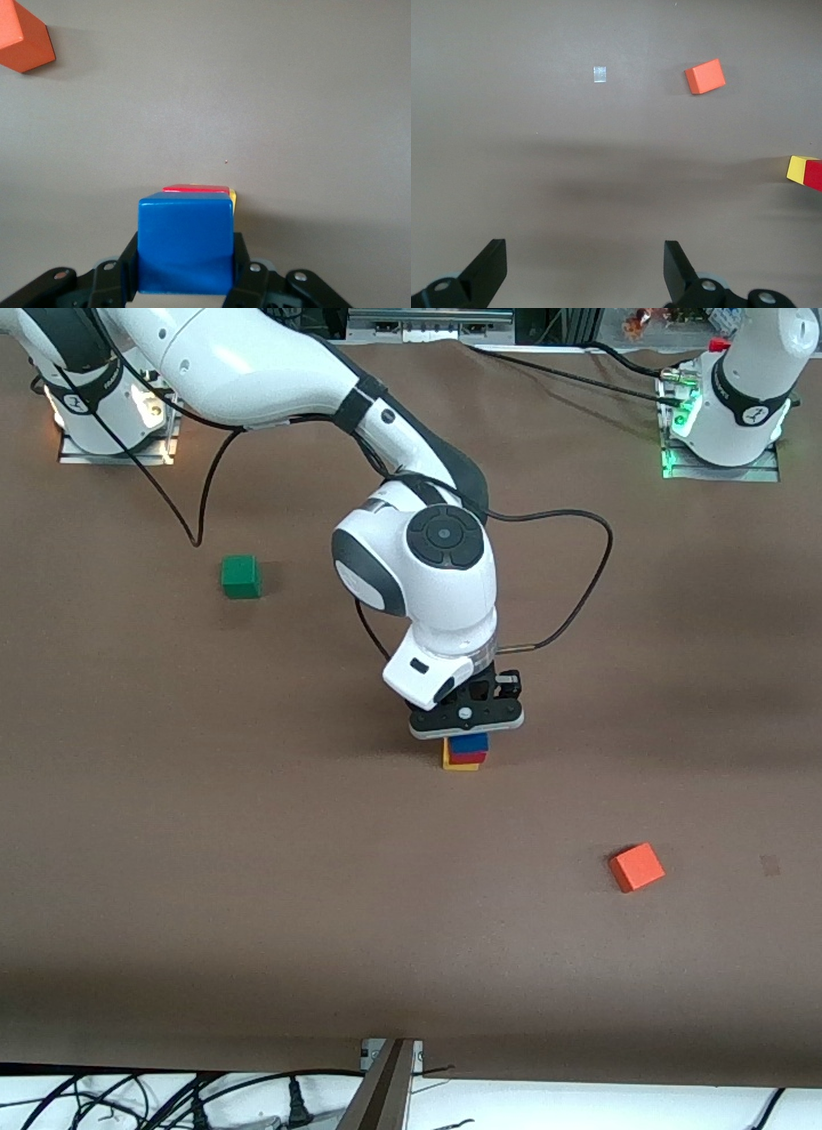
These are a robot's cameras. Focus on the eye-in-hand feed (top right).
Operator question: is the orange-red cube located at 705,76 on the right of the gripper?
yep
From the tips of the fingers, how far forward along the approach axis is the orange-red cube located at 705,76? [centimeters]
roughly 33.3 cm
